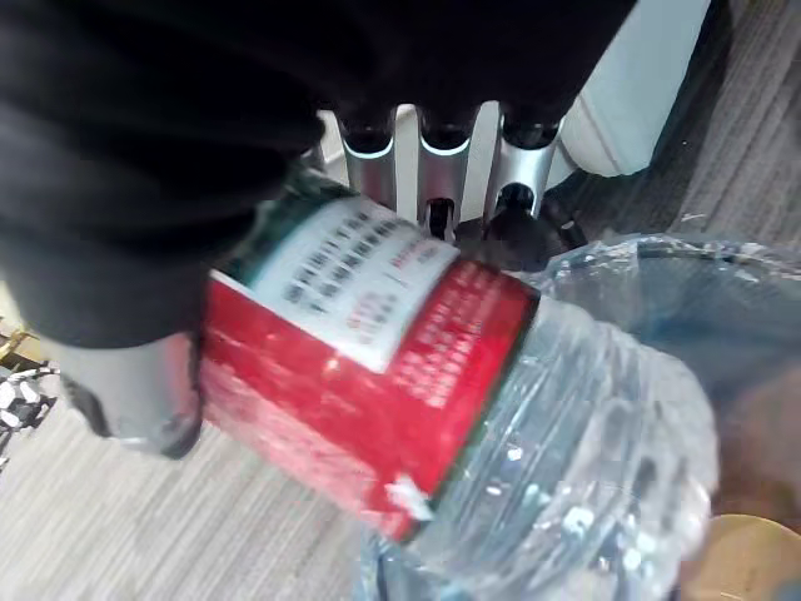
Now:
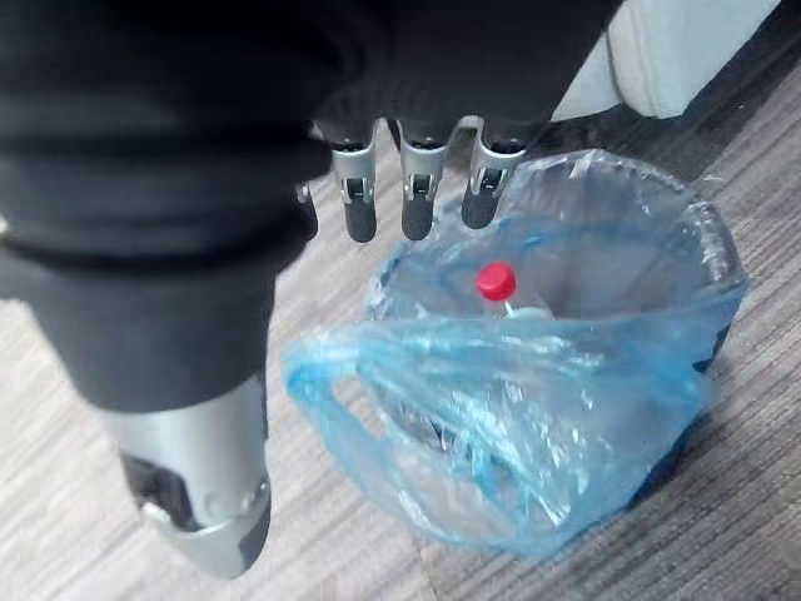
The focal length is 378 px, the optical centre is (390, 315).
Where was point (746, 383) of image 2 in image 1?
out of view
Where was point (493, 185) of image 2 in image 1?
moved
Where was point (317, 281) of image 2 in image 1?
hidden
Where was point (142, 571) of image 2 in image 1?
out of view
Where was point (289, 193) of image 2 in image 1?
on the gripper
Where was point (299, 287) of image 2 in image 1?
hidden
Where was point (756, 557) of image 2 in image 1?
out of view
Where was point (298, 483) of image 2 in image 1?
out of view
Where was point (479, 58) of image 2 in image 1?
on the gripper
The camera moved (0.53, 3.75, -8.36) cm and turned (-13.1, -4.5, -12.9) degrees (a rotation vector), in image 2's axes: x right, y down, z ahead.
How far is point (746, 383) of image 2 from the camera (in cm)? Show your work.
Same point in image 1: out of view, so can't triangulate
Depth by eye: about 38.8 cm
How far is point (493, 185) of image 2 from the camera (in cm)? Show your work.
Same point in image 1: it moved, so can't triangulate
Depth by eye: about 17.2 cm
